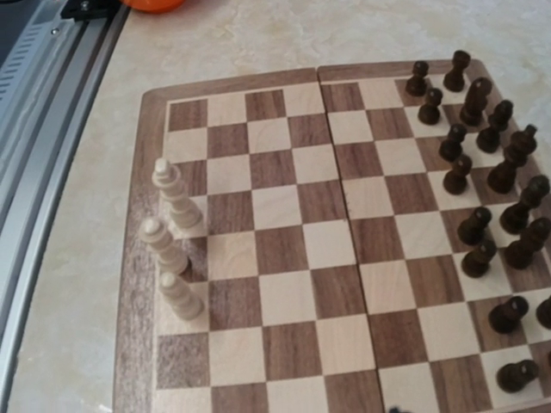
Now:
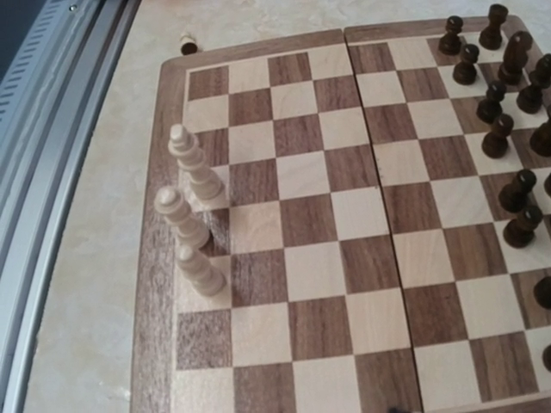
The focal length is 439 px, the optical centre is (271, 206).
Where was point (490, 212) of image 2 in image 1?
[449, 245]
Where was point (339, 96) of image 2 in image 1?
[311, 133]
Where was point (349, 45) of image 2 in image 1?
[321, 83]
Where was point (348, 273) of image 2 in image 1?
[318, 299]
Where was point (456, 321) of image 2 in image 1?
[417, 345]
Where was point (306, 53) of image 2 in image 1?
[281, 90]
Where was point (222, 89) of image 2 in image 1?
[201, 121]
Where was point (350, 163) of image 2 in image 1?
[321, 197]
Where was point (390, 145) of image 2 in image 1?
[358, 181]
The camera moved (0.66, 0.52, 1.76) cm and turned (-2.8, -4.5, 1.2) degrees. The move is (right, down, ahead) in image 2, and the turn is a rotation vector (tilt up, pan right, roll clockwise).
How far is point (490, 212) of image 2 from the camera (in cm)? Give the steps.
Match in image 1: (449, 245)
Lens distortion: too large to triangulate
Depth ≈ 22.9 cm
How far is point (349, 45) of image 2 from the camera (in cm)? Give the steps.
Match in image 1: (321, 83)
Lens distortion: too large to triangulate
Depth ≈ 30.9 cm
